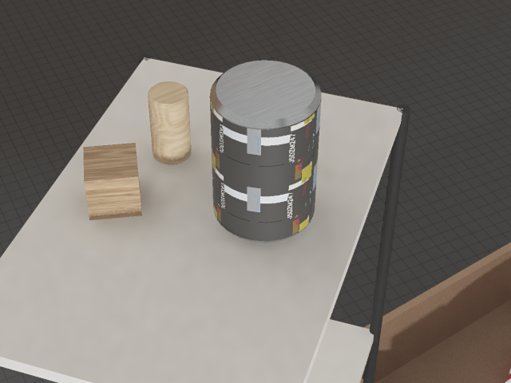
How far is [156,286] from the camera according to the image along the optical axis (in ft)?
2.276

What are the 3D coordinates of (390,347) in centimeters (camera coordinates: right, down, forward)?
(17.2, 19.9, 130.5)

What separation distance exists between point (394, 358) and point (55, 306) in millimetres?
738

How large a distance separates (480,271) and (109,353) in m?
0.789

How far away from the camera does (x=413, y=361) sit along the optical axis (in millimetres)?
1363

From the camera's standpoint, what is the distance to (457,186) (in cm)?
162.9

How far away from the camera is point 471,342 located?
1388mm

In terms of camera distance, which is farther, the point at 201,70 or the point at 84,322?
the point at 201,70

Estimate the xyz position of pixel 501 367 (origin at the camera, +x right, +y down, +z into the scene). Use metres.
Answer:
(0.326, 0.234, 1.357)

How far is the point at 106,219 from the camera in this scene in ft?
2.435

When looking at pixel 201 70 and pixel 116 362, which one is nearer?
pixel 116 362

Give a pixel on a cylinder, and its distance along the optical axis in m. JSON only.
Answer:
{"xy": [169, 122], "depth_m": 0.758}

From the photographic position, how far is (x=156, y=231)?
73.3cm

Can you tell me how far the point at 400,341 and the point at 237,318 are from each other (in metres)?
0.679

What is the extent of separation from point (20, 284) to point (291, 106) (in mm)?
220

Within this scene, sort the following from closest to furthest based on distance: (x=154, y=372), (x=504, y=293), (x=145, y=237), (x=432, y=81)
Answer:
(x=154, y=372) < (x=145, y=237) < (x=504, y=293) < (x=432, y=81)

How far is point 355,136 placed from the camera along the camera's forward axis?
814 mm

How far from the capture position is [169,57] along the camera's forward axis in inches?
74.46
